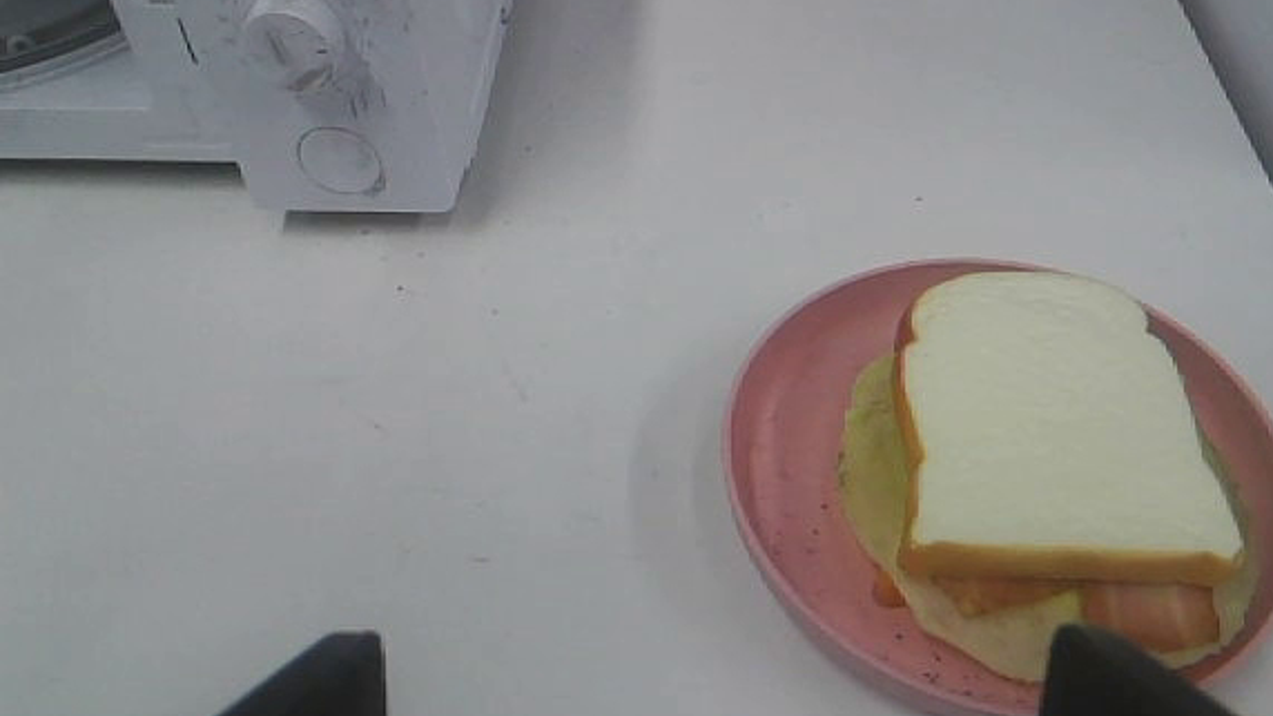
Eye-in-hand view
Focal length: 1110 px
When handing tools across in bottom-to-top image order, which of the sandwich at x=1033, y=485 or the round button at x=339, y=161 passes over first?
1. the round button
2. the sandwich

2

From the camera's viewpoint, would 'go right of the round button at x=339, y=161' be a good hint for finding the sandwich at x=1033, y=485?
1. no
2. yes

2

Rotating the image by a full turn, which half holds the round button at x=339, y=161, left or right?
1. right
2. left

2

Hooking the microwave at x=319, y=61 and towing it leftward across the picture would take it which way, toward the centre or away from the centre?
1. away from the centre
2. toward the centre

1

